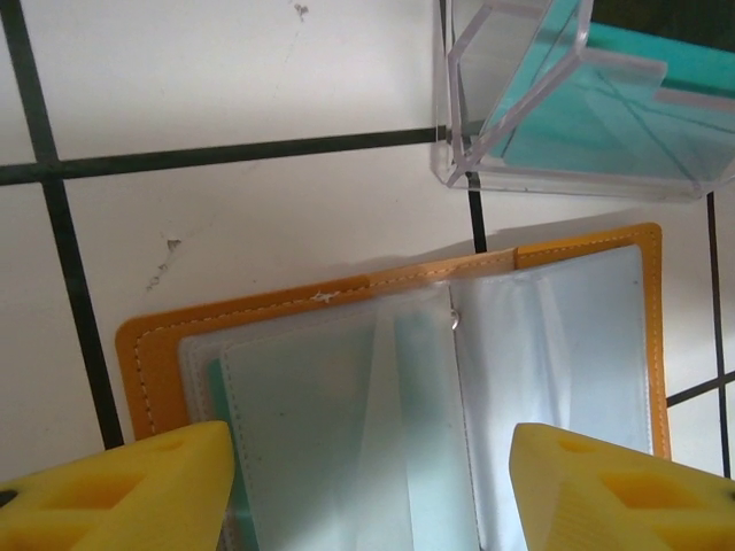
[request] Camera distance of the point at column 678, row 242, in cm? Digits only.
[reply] 15.8
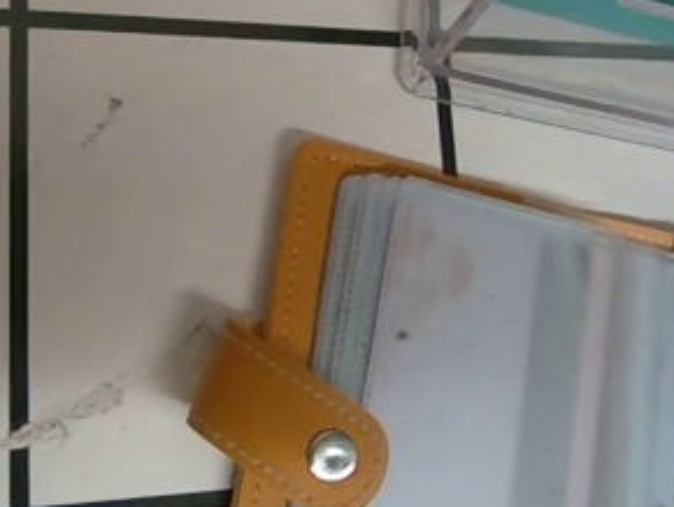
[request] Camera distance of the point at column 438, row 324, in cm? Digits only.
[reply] 20.4
